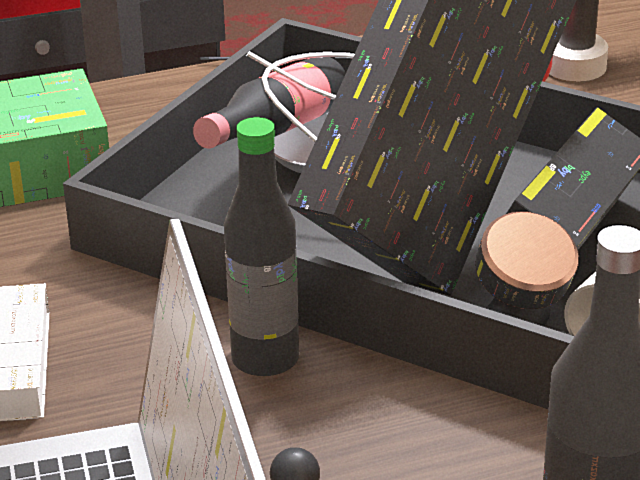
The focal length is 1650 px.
What's the bottle located at <261, 260>'s width? In meters, please. Answer: 0.06
What's the can located at <526, 260>'s width? In meters, please. Answer: 0.08
Please tell me the depth of the can located at <526, 260> as seen from the camera. In meters, please. Answer: 1.41
